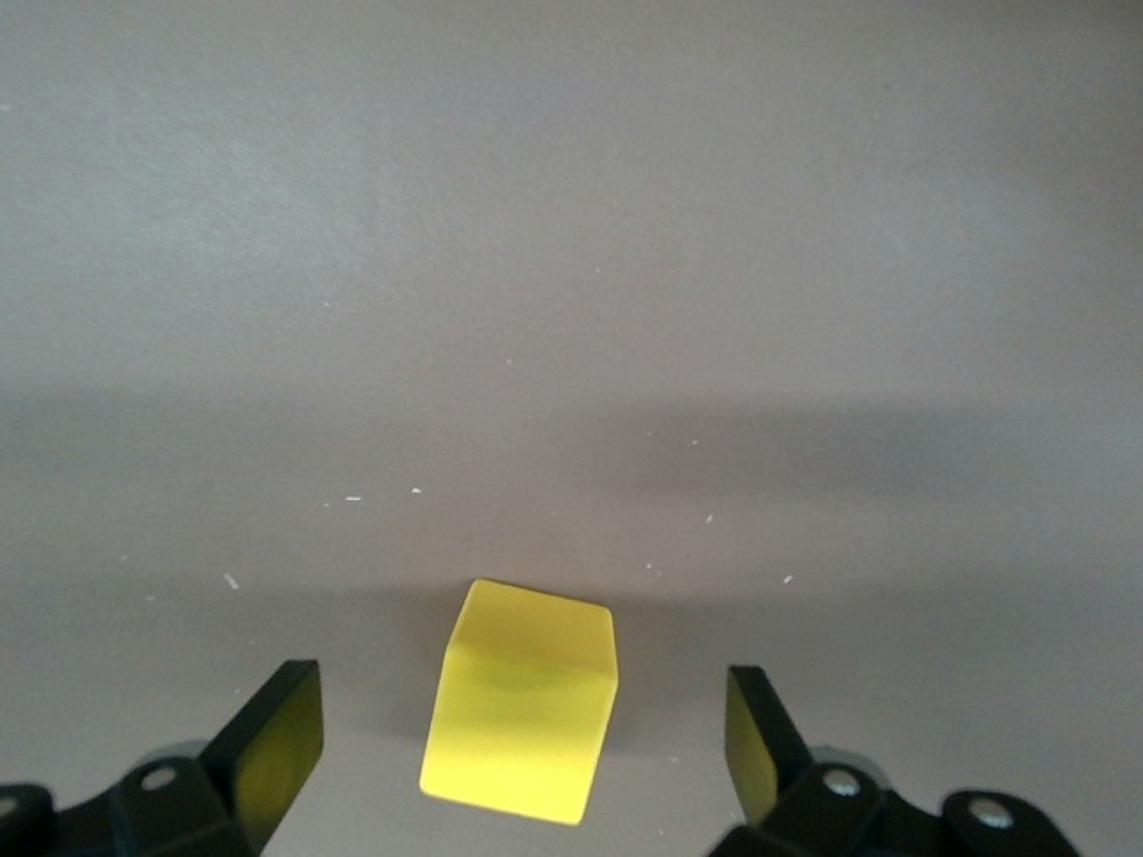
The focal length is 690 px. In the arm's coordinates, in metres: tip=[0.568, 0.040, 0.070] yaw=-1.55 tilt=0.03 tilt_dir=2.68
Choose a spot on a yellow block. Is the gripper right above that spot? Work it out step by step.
Yellow block: at (522, 700)
Going straight down, the gripper lands at: (545, 572)
Offset right in the picture ≈ -0.004 m
Offset up in the picture ≈ -0.021 m
Picture right, in the arm's axes = (cos(yaw), sin(yaw)) = (cos(-1.55), sin(-1.55)) = (0.021, -1.000)
Picture up, in the arm's axes = (-sin(yaw), cos(yaw)) = (1.000, 0.021)
Move = offset right × picture right + offset up × picture up = -0.004 × (0.021, -1.000) + (-0.021) × (1.000, 0.021) = (-0.021, 0.004) m
Goal = tip + move = (0.568, 0.040) + (-0.021, 0.004) = (0.547, 0.044) m
Length of the move = √((-0.021)² + 0.004²) = 0.021 m
Lined up (within 0.02 m)? 0.021 ≥ 0.02, so no
